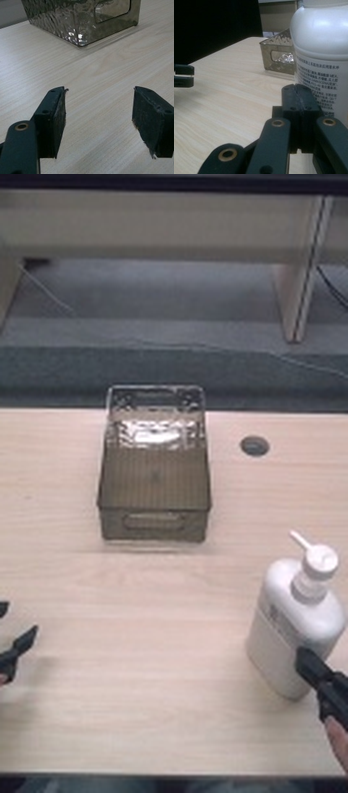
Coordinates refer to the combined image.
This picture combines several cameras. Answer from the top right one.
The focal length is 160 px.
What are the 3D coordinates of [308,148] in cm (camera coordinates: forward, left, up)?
(7.9, -2.5, -3.2)

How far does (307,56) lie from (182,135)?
0.288m

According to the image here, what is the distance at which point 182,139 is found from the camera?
0.289m

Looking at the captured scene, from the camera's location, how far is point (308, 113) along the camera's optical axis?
75mm

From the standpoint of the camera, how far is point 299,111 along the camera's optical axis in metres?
0.079

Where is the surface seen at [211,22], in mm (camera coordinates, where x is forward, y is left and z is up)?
(1112, 331, 440)

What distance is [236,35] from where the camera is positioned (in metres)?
1.318

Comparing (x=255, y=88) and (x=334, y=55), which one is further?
(x=255, y=88)

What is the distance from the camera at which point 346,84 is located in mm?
102

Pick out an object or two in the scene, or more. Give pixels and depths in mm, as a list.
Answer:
- bottle [340,61]: 76 mm

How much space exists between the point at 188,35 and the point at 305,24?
3.522ft

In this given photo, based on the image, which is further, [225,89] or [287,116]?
[225,89]

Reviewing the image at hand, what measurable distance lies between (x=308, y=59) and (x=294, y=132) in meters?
0.040

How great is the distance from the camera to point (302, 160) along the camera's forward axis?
204 mm

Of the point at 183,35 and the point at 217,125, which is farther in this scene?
the point at 183,35

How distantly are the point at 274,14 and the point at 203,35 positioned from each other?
42.54 inches

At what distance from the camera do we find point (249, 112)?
1.036 ft

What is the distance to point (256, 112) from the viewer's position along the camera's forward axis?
1.019 feet
